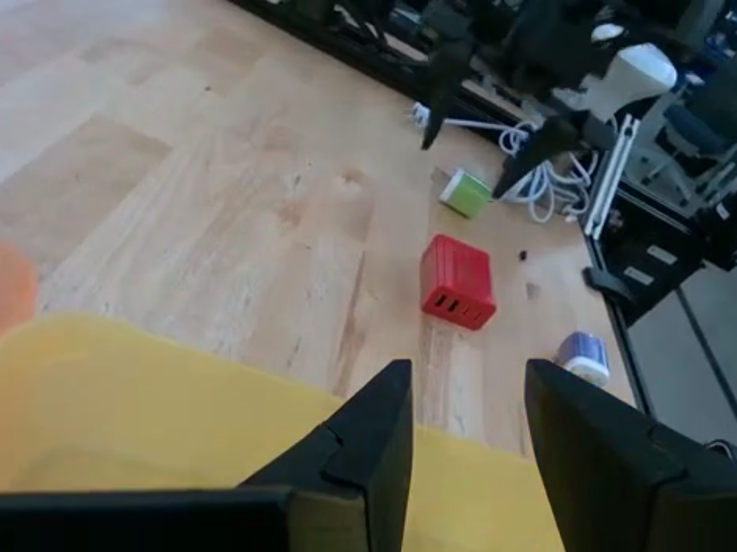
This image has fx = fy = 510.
### gripper aperture needed for the red adapter (centimetres)?
That'd be about 5.2 cm.

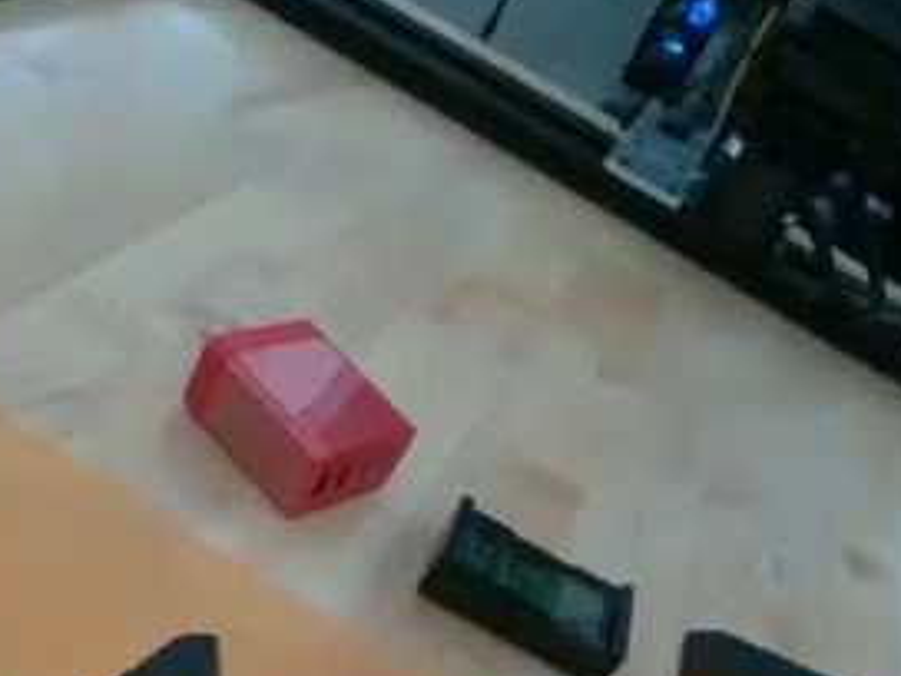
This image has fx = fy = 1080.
### gripper aperture needed for the pink plastic adapter block at (x=306, y=422) (centimetres)?
That'd be about 6.7 cm.

